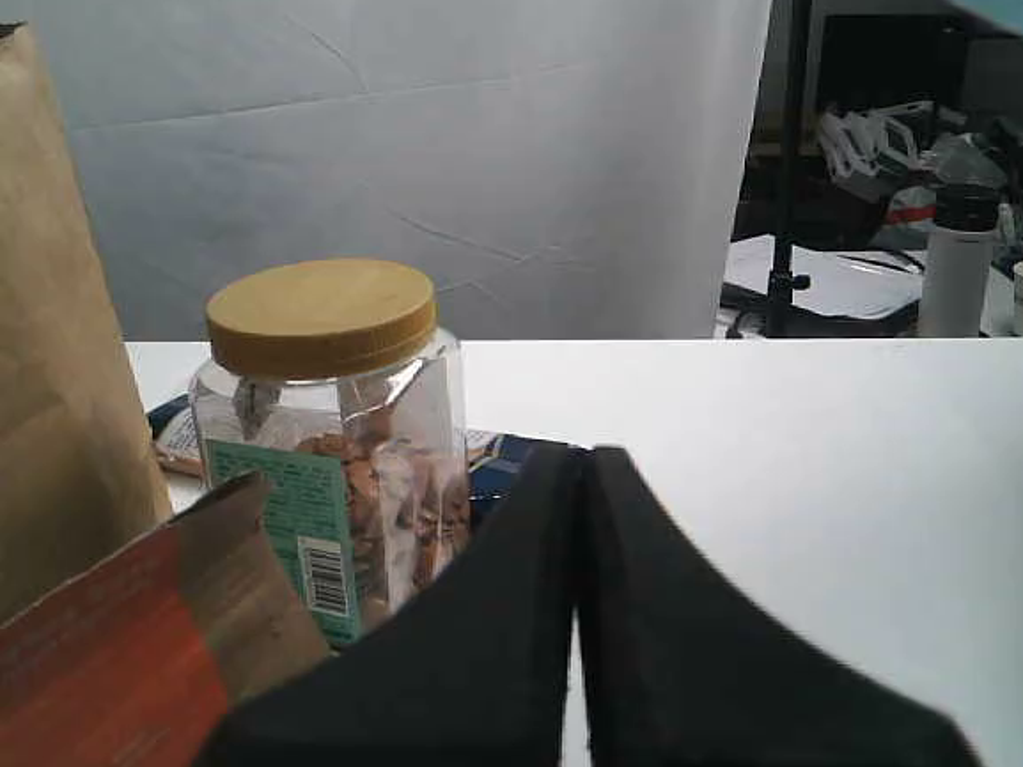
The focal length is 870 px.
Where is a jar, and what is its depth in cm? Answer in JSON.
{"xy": [328, 388], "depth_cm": 35.2}
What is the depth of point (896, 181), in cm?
286.7
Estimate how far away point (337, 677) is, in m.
0.062
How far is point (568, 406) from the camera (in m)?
0.604
